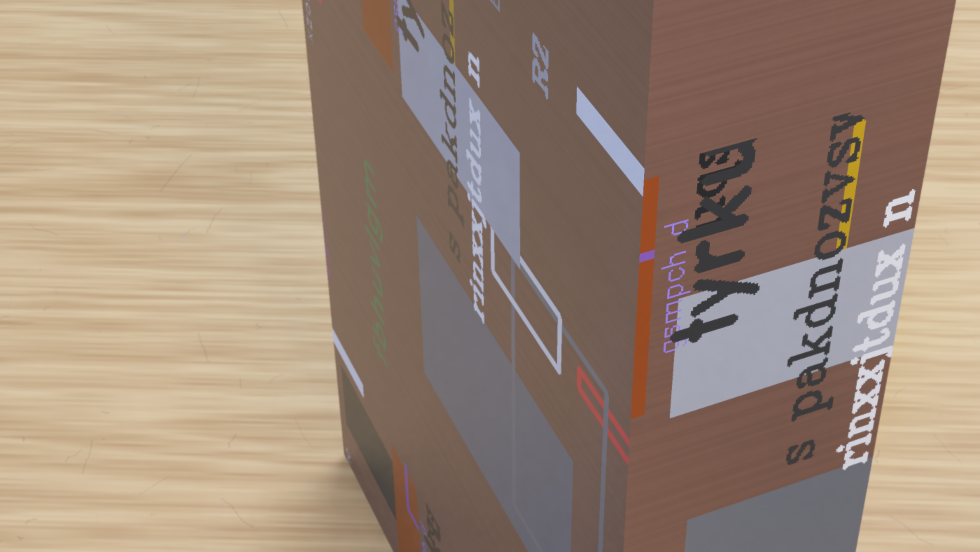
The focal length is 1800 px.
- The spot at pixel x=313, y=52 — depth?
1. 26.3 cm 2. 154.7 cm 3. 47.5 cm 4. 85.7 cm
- 3. 47.5 cm
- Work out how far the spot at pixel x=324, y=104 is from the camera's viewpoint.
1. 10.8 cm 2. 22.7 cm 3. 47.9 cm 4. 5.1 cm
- 3. 47.9 cm
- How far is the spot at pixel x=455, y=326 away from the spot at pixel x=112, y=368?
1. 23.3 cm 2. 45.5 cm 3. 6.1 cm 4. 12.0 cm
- 1. 23.3 cm
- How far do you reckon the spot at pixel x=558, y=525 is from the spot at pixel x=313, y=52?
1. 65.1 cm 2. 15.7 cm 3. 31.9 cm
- 2. 15.7 cm
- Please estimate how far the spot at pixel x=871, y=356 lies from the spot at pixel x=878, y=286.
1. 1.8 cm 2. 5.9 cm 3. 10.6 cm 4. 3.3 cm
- 1. 1.8 cm
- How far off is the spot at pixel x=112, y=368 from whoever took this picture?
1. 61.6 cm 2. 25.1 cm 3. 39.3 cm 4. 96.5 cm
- 1. 61.6 cm
